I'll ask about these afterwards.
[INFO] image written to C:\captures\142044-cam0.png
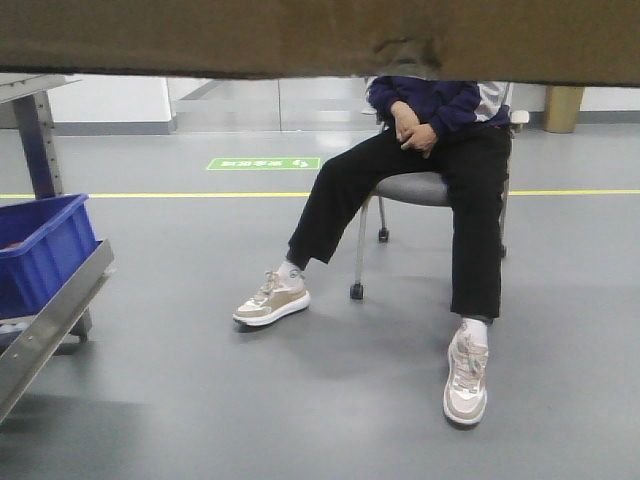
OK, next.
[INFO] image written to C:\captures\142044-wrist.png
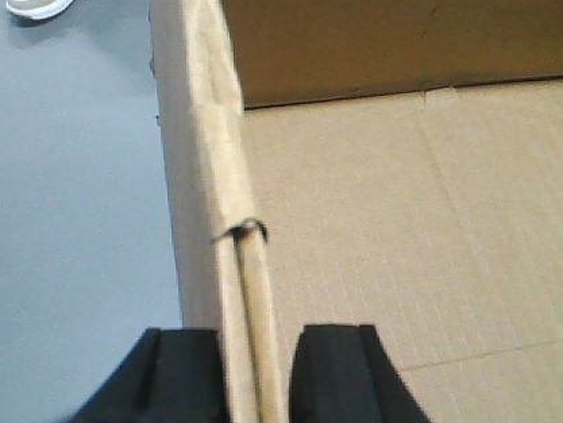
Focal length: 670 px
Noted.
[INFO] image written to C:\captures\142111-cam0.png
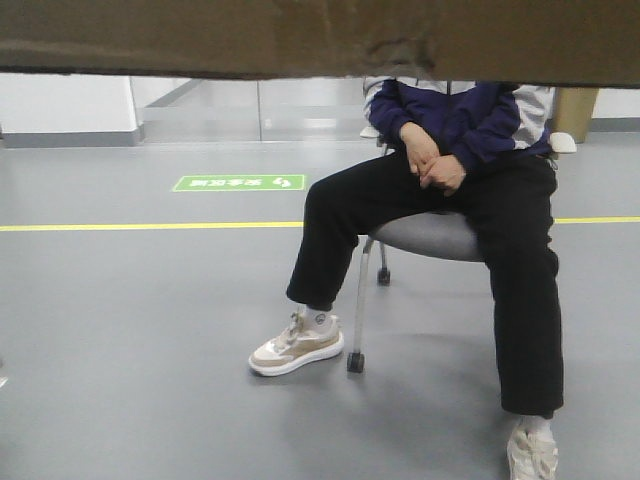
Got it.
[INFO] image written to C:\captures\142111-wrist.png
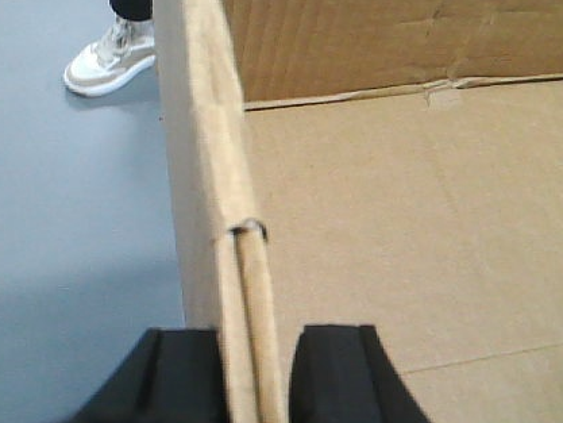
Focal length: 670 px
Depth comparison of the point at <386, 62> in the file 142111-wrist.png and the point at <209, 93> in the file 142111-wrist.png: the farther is the point at <386, 62> in the file 142111-wrist.png.
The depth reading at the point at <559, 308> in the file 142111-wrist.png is 327 millimeters.
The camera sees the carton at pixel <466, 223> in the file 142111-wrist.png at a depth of 333 millimeters.
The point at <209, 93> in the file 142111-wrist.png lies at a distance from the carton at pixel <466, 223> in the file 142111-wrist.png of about 241 millimeters.
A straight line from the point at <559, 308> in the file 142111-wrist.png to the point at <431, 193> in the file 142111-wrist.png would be 79 millimeters long.
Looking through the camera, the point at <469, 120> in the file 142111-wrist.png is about 360 millimeters away.
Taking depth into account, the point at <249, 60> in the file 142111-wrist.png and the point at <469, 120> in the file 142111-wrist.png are 127 millimeters apart.
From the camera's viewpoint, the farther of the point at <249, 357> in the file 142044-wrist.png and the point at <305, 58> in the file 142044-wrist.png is the point at <305, 58> in the file 142044-wrist.png.
